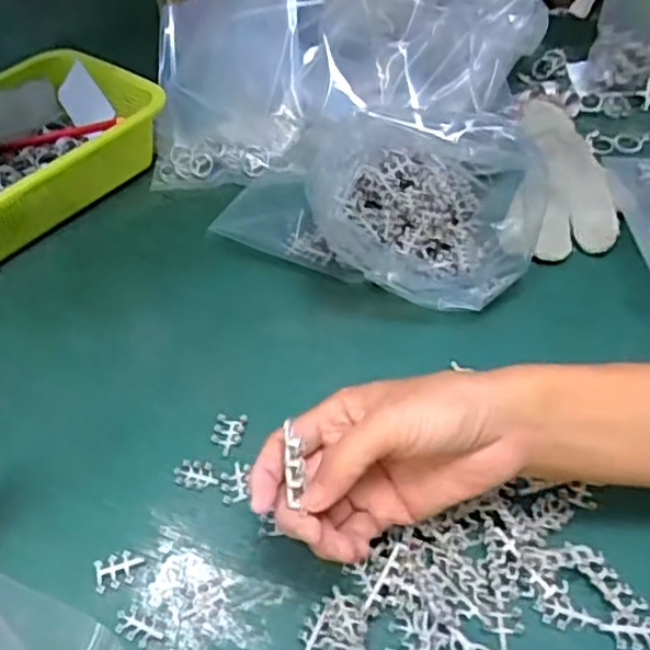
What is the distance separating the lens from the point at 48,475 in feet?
1.480

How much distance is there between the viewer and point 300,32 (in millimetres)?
662

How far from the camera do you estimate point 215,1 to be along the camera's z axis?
2.273 ft

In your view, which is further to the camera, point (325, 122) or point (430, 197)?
point (325, 122)

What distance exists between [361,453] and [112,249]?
0.384 m

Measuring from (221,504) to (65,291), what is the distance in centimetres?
26.6

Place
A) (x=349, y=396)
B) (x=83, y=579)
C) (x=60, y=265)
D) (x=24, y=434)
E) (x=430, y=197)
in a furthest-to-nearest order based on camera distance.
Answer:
(x=60, y=265) > (x=430, y=197) > (x=24, y=434) > (x=83, y=579) > (x=349, y=396)

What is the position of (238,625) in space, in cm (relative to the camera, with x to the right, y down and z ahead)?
(-4.5, 15.5, 37.4)

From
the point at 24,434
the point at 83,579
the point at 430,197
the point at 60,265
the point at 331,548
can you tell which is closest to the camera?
the point at 331,548

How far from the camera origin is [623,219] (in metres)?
0.551

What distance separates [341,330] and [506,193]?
16.7 centimetres

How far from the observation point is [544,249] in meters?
0.543

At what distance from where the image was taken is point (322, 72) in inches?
25.98

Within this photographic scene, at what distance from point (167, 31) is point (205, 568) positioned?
50.5 cm

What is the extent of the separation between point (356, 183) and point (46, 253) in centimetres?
28.1

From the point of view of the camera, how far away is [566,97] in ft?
2.240

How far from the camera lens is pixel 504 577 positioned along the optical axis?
374 millimetres

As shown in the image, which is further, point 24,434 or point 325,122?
point 325,122

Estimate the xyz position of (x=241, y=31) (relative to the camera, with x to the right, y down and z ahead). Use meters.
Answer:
(-0.083, -0.291, 0.696)

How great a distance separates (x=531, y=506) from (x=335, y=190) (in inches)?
10.22

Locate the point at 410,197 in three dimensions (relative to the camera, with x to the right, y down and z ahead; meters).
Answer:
(0.063, -0.095, 0.534)

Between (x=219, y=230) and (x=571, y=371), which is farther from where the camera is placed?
(x=219, y=230)

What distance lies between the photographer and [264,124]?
680mm
